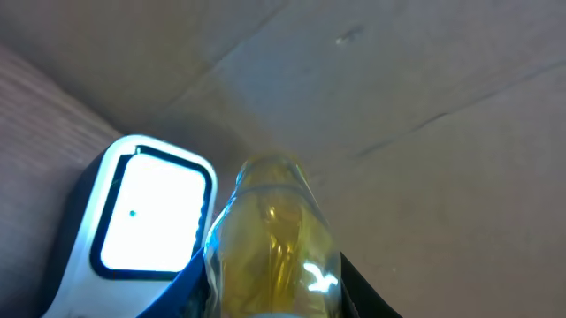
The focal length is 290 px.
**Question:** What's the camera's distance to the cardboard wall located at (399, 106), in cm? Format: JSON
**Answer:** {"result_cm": 23.3}

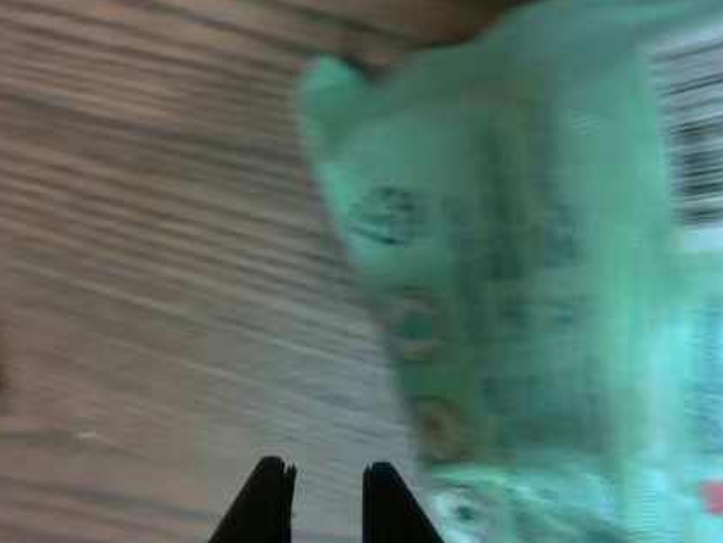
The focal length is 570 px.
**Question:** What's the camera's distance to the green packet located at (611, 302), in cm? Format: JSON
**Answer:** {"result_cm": 8.4}

